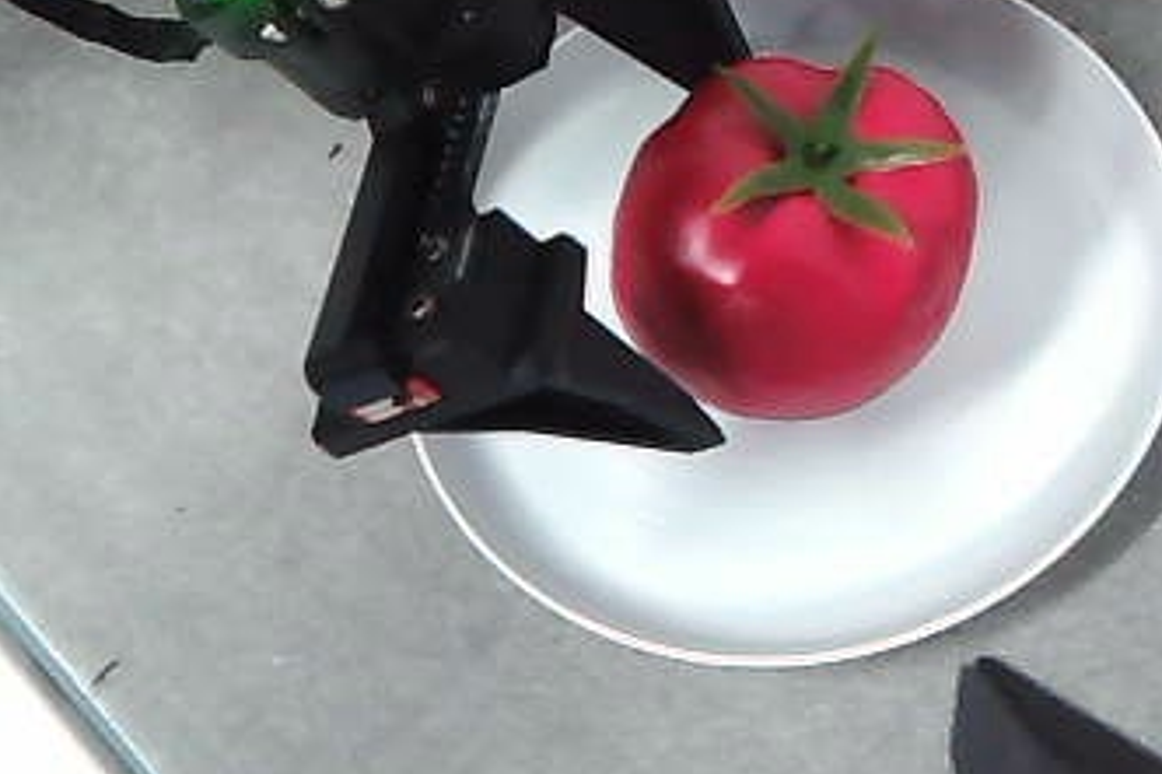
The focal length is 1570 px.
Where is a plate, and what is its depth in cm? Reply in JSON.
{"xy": [894, 534], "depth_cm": 35.5}
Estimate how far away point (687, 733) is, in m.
0.355
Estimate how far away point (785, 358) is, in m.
0.314
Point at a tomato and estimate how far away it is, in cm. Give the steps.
Position in the image: (792, 246)
Edge pixels: (612, 225), (972, 254)
Apparent size = sqrt((972 - 612)^2 + (254 - 225)^2) = 361 px
Actual size ≈ 7.2 cm
Depth = focal length * actual size / apparent size = 1570 * 7.2 / 361 = 31.3 cm
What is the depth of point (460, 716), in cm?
37.4
